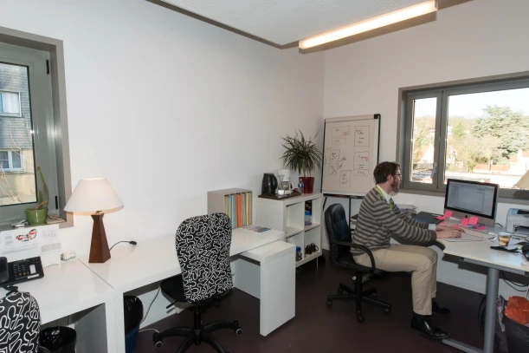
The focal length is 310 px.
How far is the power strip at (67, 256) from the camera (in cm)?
212.2
